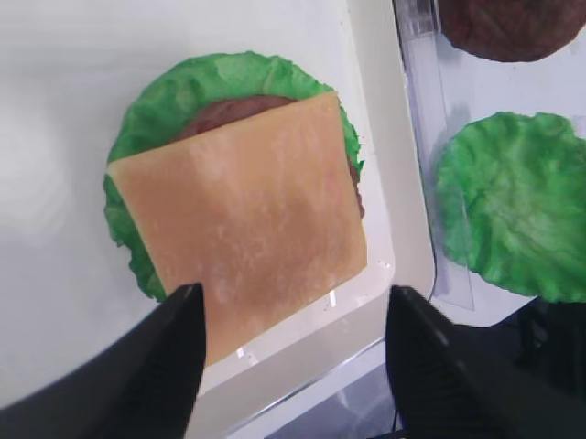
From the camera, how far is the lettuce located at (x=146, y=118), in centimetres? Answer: It's about 17.3 cm away.
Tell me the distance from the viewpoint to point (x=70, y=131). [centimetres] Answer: About 18.2 cm.
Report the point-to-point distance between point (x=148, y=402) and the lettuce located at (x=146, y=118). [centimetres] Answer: Just about 12.0 cm.
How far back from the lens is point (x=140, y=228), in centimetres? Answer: Its depth is about 15.1 cm.
